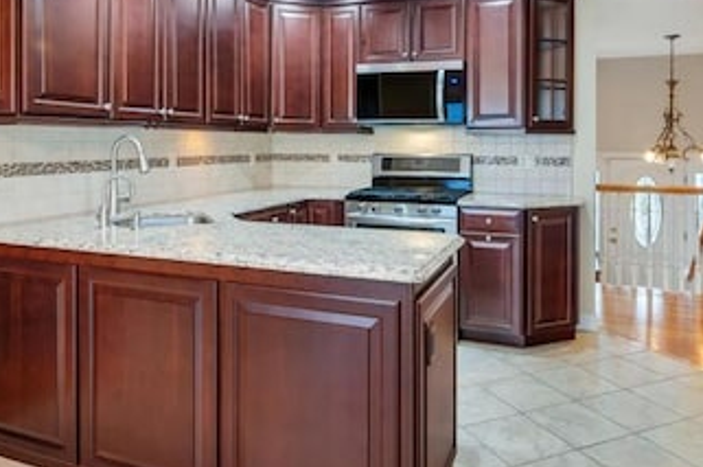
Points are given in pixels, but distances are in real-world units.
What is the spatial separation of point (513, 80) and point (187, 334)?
289 centimetres

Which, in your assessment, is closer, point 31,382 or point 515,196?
point 31,382

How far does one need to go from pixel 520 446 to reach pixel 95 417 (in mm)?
1725

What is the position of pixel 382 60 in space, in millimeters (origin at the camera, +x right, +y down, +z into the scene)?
(223, -1275, 4447)

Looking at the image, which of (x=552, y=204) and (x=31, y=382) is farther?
(x=552, y=204)

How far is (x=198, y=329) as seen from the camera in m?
2.15

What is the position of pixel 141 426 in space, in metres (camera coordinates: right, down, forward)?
(-0.75, 0.67, 2.32)

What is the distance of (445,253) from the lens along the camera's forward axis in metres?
2.08

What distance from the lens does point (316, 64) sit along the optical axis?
15.1ft

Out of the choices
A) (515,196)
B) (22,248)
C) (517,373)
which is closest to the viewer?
(22,248)

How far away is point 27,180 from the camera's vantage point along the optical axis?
9.48ft

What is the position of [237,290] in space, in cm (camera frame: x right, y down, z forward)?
(-37, 18, 208)

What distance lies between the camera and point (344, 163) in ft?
16.4

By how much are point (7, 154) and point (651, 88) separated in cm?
789

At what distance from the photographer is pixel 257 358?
2077 mm

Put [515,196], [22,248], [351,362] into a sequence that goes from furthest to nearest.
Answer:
[515,196], [22,248], [351,362]

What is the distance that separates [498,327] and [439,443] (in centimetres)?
199

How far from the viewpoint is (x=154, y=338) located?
224 cm

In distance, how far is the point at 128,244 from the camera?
2.26m

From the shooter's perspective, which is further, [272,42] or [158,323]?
[272,42]

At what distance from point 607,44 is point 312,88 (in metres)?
3.66

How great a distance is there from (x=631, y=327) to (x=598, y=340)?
44cm

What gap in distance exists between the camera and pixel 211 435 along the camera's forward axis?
218 centimetres
